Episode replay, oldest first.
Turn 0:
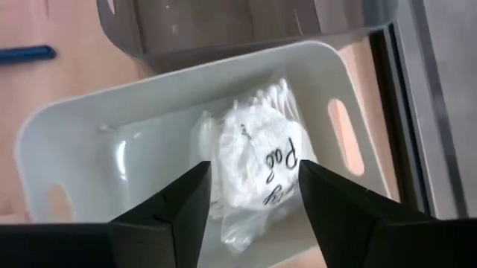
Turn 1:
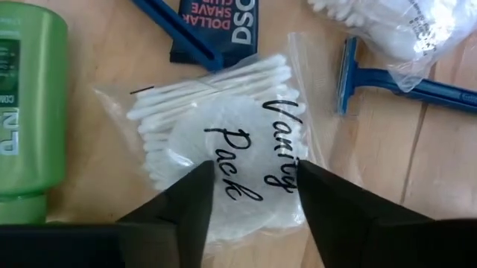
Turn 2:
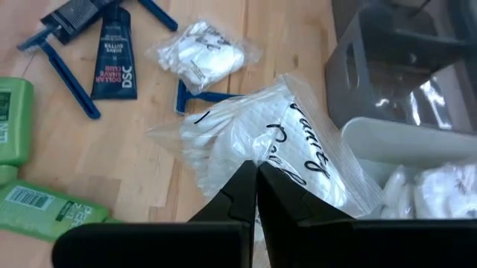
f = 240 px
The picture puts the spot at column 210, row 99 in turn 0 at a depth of 20.7 cm.
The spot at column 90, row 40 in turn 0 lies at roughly 20.6 cm from the camera.
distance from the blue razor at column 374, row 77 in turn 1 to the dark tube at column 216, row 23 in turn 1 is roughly 8.3 cm
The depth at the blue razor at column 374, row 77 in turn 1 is 11.8 cm.
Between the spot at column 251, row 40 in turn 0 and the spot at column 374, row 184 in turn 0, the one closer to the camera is the spot at column 374, row 184 in turn 0.
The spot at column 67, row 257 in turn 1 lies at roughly 3.4 cm from the camera.
